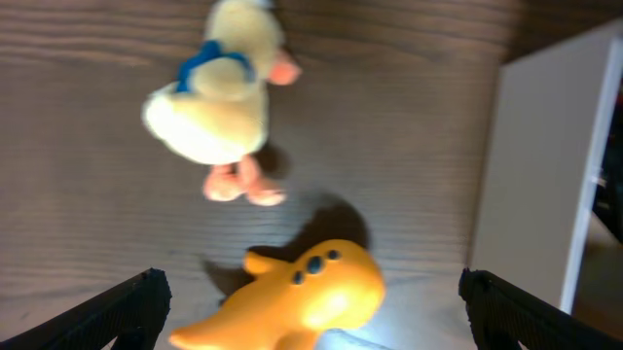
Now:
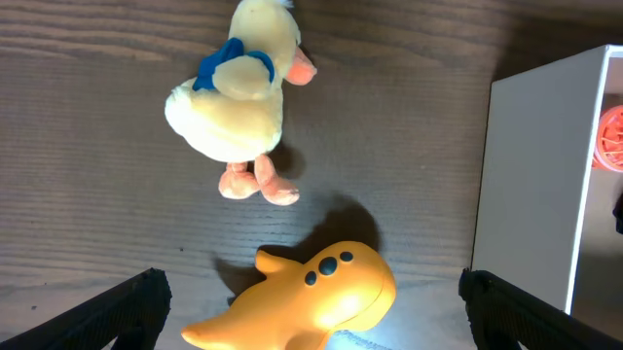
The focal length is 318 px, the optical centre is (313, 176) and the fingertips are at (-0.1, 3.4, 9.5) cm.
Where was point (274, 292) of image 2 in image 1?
[263, 292]
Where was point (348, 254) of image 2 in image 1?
[334, 252]
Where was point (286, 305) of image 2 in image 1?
[275, 305]
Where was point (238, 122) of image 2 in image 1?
[219, 123]
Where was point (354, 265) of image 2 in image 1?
[341, 263]
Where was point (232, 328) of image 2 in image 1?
[221, 329]
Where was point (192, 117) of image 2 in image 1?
[174, 120]
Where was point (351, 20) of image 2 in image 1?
[333, 19]
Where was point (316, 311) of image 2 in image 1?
[305, 310]
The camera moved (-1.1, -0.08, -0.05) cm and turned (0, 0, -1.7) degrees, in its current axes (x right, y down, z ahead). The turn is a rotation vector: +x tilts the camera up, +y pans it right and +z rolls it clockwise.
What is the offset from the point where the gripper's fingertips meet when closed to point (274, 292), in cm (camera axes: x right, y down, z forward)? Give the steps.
Same point in image 1: (263, 292)
Lens distortion: small, but the point shifts too little to triangulate reliably
Depth by eye ≈ 22.8 cm
Right of the camera = (x - centre x) × depth / focal length = (274 - 313) × 22.8 / 318 = -2.8 cm
Down from the camera = (y - centre y) × depth / focal length = (292 - 176) × 22.8 / 318 = 8.3 cm
Offset = (right, down, depth) - fingertips = (-2.8, 8.3, 22.8) - (-0.1, 3.4, 9.5) = (-2.7, 4.9, 13.3) cm
Is that point where the fingertips would close? no
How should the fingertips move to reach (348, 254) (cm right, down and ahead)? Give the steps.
Same point in image 1: (334, 252)
Lens distortion: small
Corrected for the turn = (334, 252) rotated by (0, 0, 1.7) degrees = (332, 253)
Shift in x = 332 - 348 = -16 px
Pixels from centre = 332 - 313 = 19 px
Depth = (focal length × move right - pixels from centre × move ahead) / shift = (318 × (-1.1) - 19 × (-0.05)) / (-16) = (-349.8 - (-0.95)) / (-16) = -348.85 / (-16) = 21.8 cm
Right of the camera = (x - centre x) × depth / focal length = (348 - 313) × 21.8 / 318 = 2.4 cm
Down from the camera = (y - centre y) × depth / focal length = (254 - 176) × 21.8 / 318 = 5.3 cm
Offset = (right, down, depth) - fingertips = (2.4, 5.3, 21.8) - (-0.1, 3.4, 9.5) = (2.5, 1.9, 12.3) cm
Is that point where the fingertips would close? no
